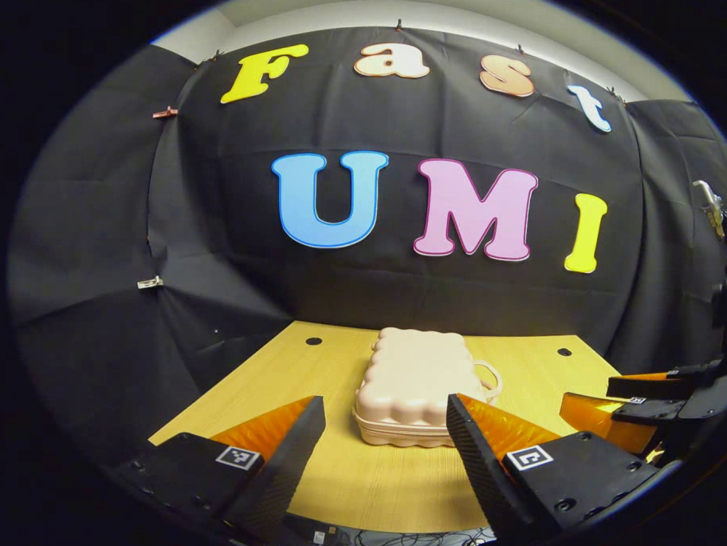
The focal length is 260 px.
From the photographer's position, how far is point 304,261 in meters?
0.746

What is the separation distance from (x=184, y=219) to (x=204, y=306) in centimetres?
33.5

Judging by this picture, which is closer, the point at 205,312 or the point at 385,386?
the point at 385,386

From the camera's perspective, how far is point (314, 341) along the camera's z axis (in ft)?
2.555

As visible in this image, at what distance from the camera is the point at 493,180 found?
0.580 m

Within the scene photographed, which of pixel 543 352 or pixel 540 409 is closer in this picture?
pixel 540 409

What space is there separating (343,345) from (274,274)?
1.085 ft

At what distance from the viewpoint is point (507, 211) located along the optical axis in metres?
0.599

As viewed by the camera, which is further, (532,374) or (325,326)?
(325,326)

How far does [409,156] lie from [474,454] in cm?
68.6

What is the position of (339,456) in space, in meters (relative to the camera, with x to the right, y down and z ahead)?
(-0.055, 0.380, 0.354)

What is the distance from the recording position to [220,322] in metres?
0.773

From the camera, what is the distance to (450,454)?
34.3cm

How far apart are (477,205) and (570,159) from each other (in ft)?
1.265

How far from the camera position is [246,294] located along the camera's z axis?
81.7 centimetres

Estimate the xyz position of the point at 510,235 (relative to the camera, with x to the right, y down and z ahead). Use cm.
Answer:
(40.5, -12.4, 61.6)

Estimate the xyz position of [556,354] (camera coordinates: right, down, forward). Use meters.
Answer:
(0.634, 0.301, 0.624)

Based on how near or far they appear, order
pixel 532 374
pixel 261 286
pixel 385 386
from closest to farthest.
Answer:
1. pixel 385 386
2. pixel 532 374
3. pixel 261 286

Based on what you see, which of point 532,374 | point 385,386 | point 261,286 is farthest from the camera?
point 261,286

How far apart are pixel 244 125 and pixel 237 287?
61.2cm

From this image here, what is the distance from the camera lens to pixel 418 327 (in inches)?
30.45

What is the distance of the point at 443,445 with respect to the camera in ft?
1.216

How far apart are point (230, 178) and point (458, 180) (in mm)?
677
